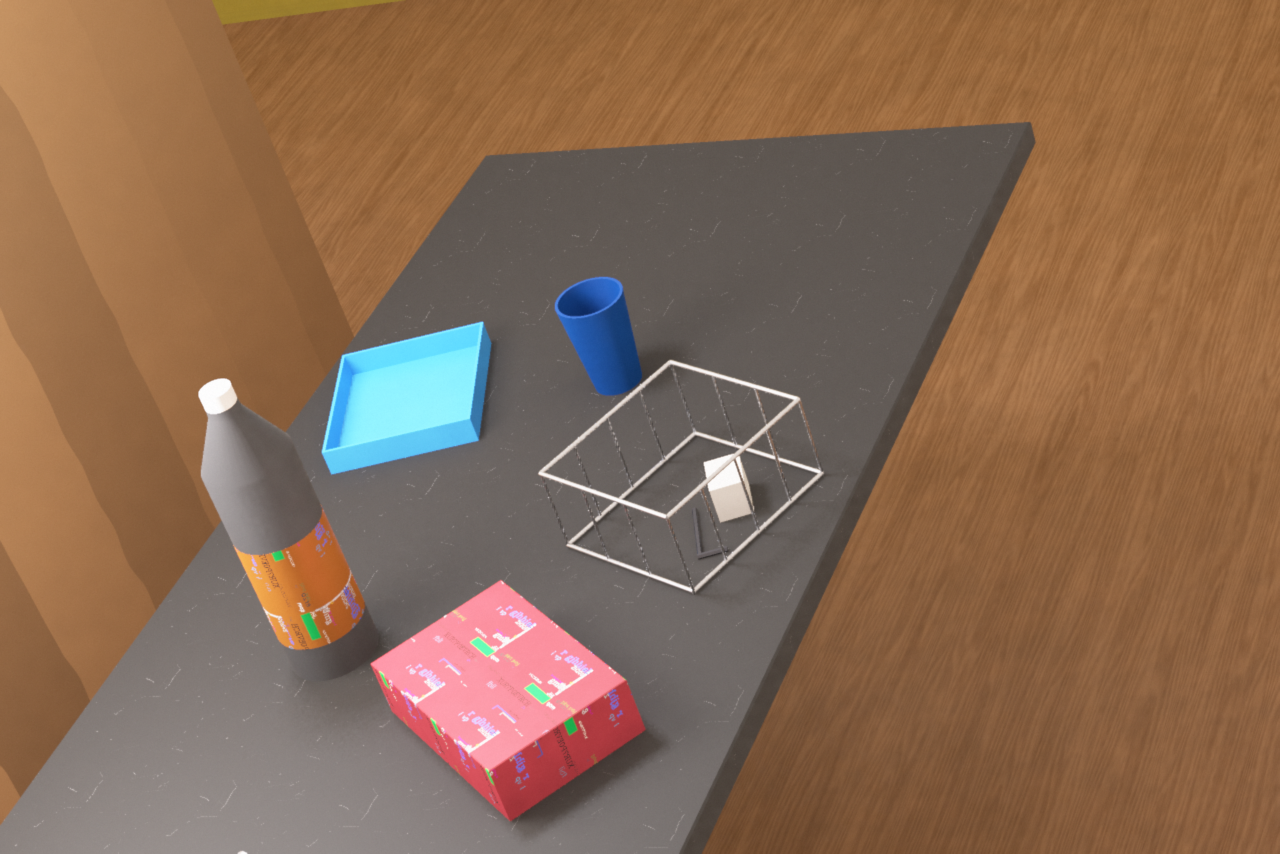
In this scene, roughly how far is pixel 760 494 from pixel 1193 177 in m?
1.826

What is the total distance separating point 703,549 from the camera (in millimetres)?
2583

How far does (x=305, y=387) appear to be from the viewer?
355.4cm

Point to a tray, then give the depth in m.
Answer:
[408, 398], 2.949 m

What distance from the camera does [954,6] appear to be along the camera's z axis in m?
4.923

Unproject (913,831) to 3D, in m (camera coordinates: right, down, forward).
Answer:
(0.323, 0.478, 3.261)

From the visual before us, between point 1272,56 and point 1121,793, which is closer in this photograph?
point 1121,793

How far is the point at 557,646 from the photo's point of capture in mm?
2428

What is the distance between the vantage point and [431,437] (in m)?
2.847

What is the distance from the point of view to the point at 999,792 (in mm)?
3272

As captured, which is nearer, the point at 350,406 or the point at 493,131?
the point at 350,406

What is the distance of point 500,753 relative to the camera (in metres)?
2.331

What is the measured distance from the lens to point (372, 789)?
8.001ft

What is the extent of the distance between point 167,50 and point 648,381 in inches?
37.09

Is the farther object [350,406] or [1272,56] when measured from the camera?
[1272,56]

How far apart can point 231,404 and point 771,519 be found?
0.514 metres

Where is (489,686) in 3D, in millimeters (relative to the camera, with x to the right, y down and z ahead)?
(-131, 227, 2410)

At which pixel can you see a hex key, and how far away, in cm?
(698, 539), 258.9 cm

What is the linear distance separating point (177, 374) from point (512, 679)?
104.5cm
